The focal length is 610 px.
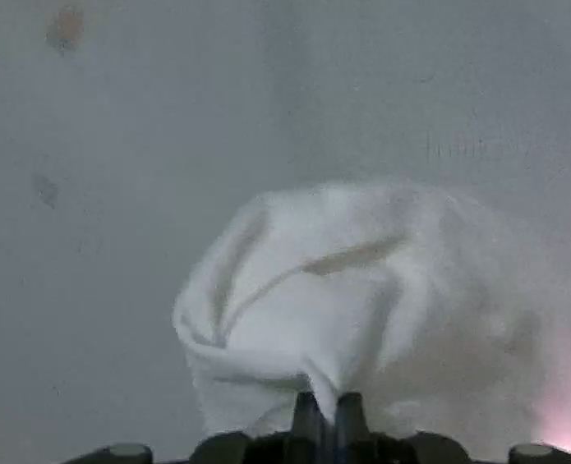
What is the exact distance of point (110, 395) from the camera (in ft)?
1.921

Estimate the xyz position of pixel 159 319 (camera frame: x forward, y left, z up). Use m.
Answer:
(0.582, 0.123, -0.084)

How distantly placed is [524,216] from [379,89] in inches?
7.18

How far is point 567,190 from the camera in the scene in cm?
52.5

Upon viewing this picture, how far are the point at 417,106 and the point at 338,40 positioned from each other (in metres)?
0.103

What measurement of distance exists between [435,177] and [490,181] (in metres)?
0.052

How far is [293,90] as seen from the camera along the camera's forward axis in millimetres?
582

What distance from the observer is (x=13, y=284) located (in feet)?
2.036

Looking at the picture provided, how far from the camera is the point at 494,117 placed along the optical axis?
54.3 cm

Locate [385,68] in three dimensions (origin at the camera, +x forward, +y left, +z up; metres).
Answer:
(0.567, -0.095, 0.158)

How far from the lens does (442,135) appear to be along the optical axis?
0.552m

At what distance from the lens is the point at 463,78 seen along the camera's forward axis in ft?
1.808

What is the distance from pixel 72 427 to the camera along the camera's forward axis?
23.11 inches

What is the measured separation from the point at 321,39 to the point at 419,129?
5.23 inches

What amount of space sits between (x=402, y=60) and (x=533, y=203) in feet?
0.607

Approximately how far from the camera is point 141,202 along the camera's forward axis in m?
0.601

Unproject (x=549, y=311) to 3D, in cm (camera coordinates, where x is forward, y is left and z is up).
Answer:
(51.9, -24.1, -7.2)

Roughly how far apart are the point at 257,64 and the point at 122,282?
25.5cm
